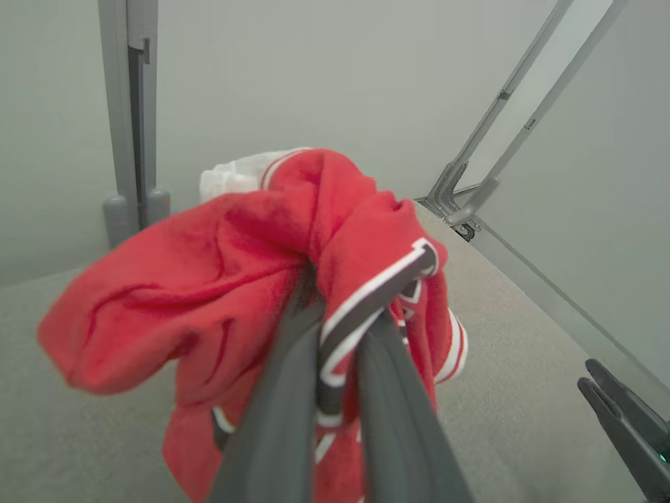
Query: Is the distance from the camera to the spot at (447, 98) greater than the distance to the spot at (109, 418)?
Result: Yes.
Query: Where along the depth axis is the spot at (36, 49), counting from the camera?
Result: 38.7cm.
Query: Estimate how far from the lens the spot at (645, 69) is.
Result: 67.2cm.
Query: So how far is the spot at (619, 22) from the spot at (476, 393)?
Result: 86.1cm.
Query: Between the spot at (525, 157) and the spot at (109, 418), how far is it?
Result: 101.9cm.
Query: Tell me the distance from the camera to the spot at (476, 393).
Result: 37.2cm.
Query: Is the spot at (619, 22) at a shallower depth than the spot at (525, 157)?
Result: Yes.
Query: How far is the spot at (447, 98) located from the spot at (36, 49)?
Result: 82.2cm.
